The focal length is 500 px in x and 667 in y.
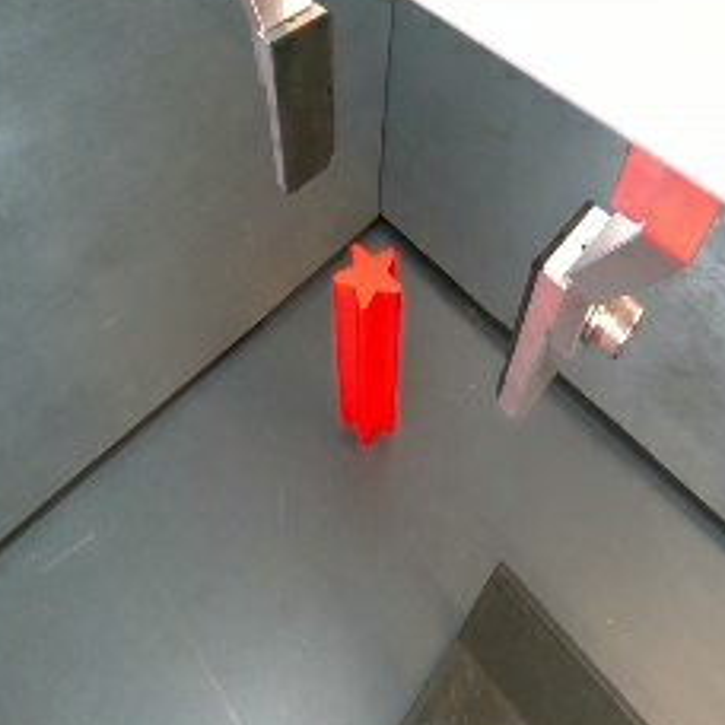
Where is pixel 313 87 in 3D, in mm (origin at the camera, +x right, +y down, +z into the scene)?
(-12, -50, 120)

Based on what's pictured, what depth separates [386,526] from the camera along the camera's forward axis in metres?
0.297

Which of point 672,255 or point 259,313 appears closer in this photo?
point 672,255

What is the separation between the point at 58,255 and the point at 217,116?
121 mm

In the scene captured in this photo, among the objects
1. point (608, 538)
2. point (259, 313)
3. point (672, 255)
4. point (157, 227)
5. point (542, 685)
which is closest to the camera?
point (672, 255)

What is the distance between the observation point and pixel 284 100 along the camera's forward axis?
0.382 ft

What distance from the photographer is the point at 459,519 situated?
0.298 m

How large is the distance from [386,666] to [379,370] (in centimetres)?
11.9

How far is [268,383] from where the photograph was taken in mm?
344

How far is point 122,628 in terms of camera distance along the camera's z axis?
0.888 feet

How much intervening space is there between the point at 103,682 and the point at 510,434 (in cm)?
25.7

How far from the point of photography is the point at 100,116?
0.991 ft

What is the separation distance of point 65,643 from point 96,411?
9.9 centimetres

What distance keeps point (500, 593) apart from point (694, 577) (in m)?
0.127

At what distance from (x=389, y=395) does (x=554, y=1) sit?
0.234m

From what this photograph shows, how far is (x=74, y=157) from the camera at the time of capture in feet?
0.972

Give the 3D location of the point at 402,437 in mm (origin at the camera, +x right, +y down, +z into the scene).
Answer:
(26, 36, 324)

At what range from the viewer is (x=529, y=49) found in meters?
0.077

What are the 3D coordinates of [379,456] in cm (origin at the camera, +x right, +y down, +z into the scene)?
(1.1, 4.5, 31.8)

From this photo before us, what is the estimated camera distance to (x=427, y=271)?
392 mm

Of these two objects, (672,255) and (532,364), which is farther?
(532,364)

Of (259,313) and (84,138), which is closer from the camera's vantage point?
(84,138)

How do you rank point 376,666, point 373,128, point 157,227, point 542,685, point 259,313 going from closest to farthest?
point 542,685, point 376,666, point 157,227, point 259,313, point 373,128
